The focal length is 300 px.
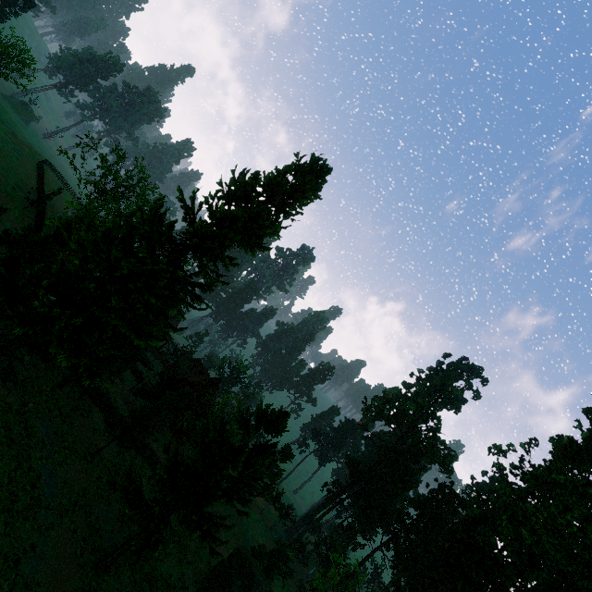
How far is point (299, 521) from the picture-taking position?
57625 millimetres

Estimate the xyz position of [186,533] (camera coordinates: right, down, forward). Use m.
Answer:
(-10.47, 22.67, 28.28)

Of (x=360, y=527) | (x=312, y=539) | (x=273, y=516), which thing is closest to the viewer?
(x=360, y=527)

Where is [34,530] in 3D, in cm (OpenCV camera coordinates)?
(-1417, 1271, 1605)

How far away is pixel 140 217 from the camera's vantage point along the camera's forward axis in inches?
550

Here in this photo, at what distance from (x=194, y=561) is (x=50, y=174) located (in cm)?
7440

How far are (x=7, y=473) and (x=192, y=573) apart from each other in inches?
708

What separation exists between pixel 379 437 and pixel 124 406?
5549 cm

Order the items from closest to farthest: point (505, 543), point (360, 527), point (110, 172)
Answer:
point (505, 543) → point (110, 172) → point (360, 527)

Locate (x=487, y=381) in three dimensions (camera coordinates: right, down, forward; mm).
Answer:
(42432, 18916, 65438)

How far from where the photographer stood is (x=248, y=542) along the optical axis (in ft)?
130

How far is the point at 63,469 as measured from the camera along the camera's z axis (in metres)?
19.7

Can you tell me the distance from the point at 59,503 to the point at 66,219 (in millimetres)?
17130

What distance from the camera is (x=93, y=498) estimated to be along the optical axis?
67.3 feet

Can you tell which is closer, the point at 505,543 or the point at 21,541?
the point at 21,541

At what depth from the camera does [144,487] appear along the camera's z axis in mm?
26984

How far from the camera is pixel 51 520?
17.1 meters

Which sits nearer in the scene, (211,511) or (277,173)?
(277,173)

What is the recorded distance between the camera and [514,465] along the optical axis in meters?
31.6

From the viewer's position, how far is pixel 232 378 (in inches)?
2746

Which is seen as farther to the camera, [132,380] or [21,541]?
[132,380]

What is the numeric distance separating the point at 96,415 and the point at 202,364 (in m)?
30.5

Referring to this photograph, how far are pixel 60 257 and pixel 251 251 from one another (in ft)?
35.4
